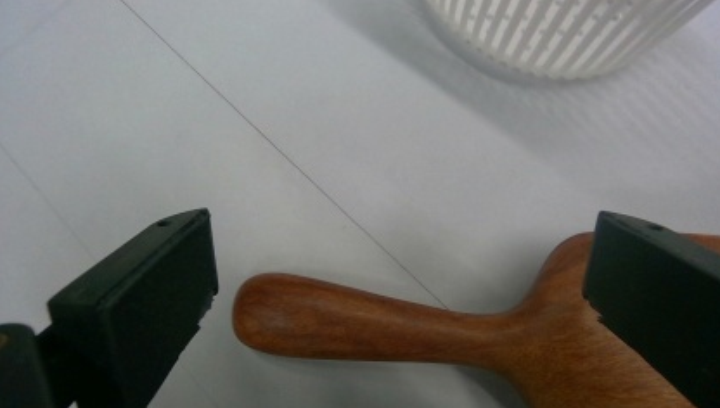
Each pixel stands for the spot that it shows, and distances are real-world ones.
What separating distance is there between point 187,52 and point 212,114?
0.126 feet

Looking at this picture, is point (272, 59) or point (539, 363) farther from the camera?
point (272, 59)

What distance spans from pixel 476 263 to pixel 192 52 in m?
0.17

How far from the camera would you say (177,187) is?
0.570 ft

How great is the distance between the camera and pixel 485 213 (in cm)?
16.2

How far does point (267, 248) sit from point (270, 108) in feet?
0.22

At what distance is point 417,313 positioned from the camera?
0.13m

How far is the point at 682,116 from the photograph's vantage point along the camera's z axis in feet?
0.55

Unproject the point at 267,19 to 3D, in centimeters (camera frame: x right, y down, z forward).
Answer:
(-4.7, -9.4, 19.2)

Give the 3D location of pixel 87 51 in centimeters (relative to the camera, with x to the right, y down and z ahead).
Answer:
(-14.1, -7.9, 19.4)

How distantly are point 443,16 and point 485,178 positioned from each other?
0.258 feet

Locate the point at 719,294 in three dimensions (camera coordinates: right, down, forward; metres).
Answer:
(0.060, 0.015, 0.062)

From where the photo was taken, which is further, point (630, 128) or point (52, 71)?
point (52, 71)

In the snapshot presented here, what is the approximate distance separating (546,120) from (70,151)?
22.5 cm

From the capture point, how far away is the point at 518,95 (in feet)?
0.57

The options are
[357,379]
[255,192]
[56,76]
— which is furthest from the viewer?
[56,76]

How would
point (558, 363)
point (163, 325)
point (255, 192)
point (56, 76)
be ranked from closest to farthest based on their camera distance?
point (163, 325) < point (558, 363) < point (255, 192) < point (56, 76)

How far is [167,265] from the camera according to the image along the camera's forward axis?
0.236 ft

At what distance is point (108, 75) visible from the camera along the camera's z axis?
0.622 ft

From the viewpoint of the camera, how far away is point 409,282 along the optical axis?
6.19 inches

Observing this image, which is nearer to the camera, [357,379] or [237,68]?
[357,379]

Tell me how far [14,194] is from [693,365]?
0.25 meters

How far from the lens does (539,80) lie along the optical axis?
17.4 centimetres
